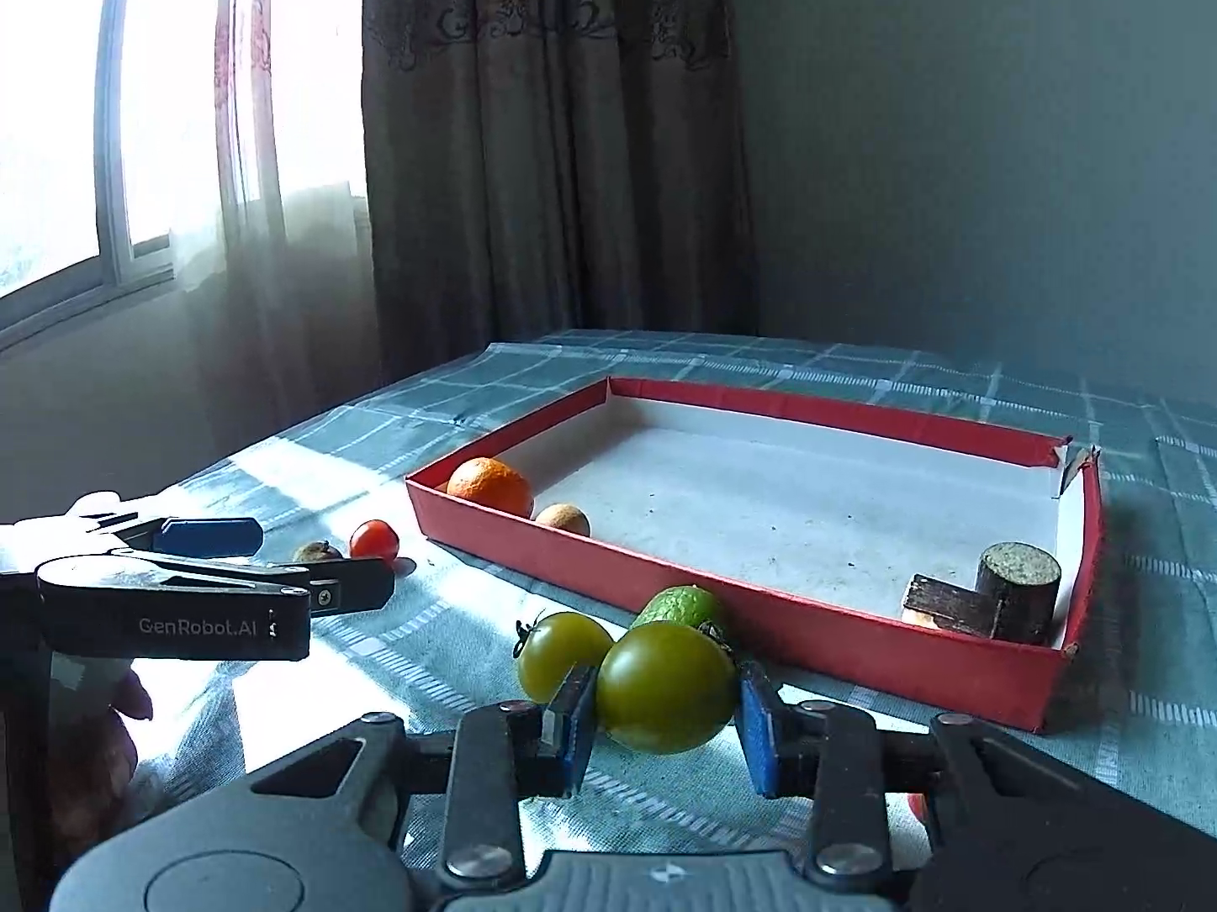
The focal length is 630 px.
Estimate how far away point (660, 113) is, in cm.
108.8
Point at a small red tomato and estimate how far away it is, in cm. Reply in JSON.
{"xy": [376, 540], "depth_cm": 29.3}
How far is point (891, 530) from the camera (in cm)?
29.2
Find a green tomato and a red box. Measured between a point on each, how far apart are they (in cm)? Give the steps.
Green tomato: pixel (568, 639), depth ≈ 19.8 cm
Red box: pixel (997, 680), depth ≈ 17.2 cm
Offset across the image ≈ 13.5 cm
Depth offset = 19.8 - 17.2 = 2.6 cm
Straight-line distance = √(offset across the image² + depth offset²) = √(13.5² + 2.6²) = 13.7 cm
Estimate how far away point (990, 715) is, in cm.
17.9
